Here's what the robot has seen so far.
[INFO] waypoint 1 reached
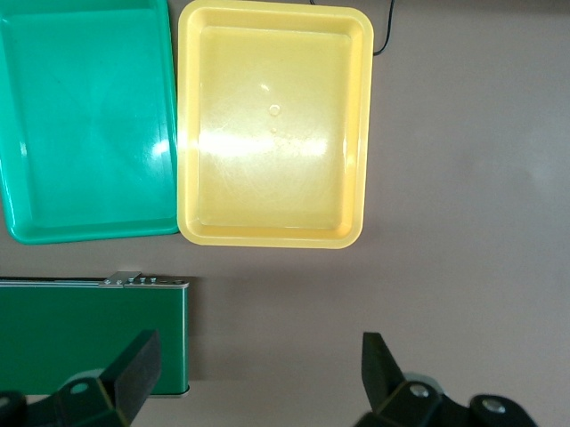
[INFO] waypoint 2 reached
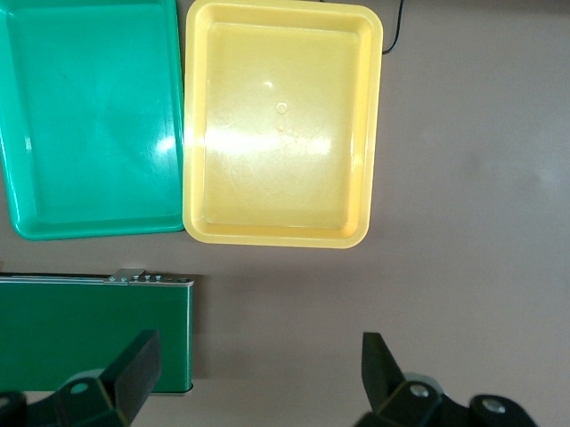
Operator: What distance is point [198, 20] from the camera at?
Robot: Its depth is about 456 millimetres.
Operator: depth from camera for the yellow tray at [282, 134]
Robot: About 502 millimetres from the camera.
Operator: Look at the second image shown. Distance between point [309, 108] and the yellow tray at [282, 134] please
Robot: That's roughly 54 millimetres.
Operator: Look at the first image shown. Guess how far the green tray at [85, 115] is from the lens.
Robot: I'd say 490 millimetres.
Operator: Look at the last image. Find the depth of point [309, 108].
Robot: Roughly 500 millimetres from the viewpoint.
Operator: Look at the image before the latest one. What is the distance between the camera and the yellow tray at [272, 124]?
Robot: 503 millimetres or so.
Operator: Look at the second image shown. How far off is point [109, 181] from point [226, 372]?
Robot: It's about 343 millimetres.
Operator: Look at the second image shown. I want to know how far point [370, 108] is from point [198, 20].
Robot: About 261 millimetres.
